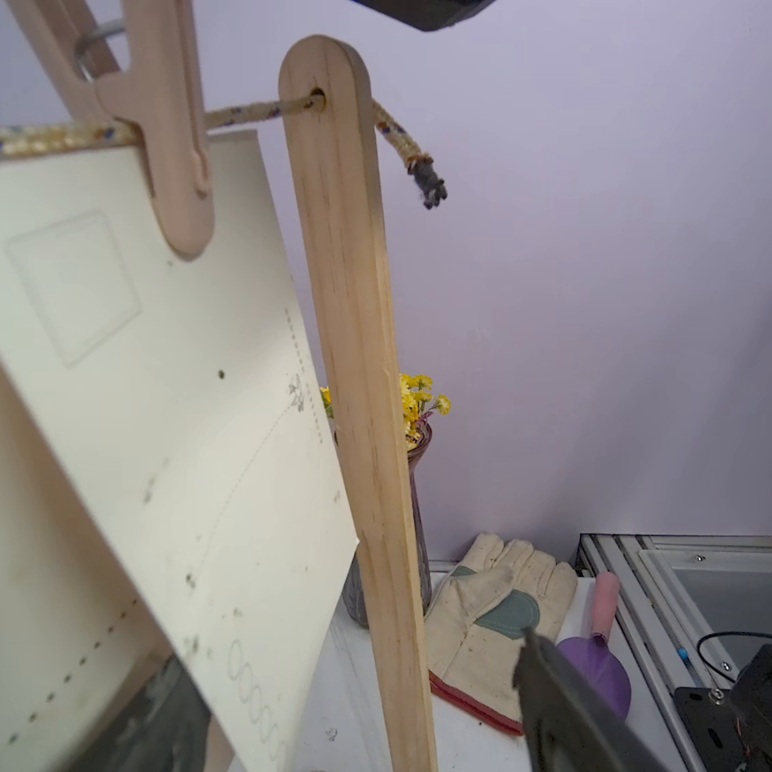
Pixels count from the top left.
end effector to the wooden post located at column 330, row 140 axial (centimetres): 10.1
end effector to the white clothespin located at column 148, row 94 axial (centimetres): 3.3
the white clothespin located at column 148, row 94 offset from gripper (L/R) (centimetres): left: 4.0
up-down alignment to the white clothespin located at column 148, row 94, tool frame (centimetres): up: 9.7
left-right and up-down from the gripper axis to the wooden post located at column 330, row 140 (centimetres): left: 1.3, then up: 9.1
